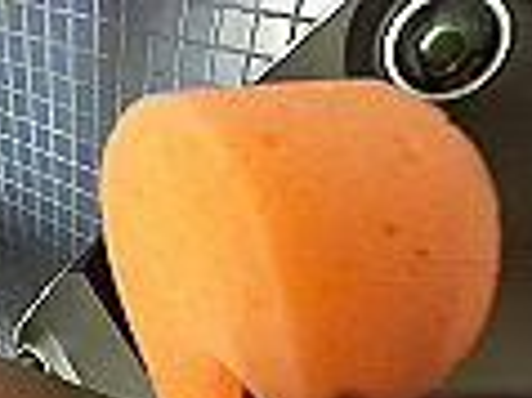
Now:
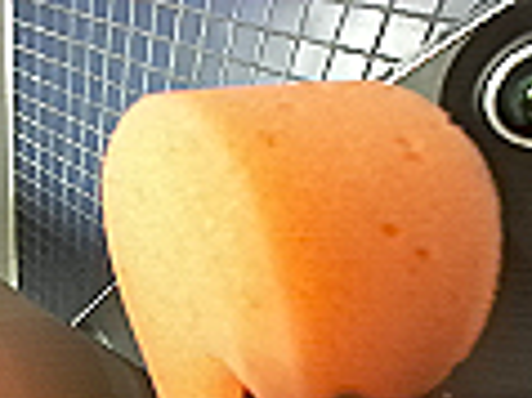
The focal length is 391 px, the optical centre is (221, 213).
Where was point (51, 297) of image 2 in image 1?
[5, 297]
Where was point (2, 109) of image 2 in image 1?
out of view
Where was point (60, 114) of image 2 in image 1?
out of view
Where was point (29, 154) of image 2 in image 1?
out of view
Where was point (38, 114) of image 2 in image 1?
out of view
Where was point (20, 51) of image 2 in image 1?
out of view
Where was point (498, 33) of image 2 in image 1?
out of view
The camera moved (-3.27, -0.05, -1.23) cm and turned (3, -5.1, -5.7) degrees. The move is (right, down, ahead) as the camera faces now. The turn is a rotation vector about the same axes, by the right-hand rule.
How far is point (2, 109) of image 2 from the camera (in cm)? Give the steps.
Match in image 1: out of view, so can't triangulate
Estimated depth ≈ 95.3 cm
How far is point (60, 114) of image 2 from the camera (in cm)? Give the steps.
Match in image 1: out of view, so can't triangulate
Estimated depth ≈ 86.8 cm
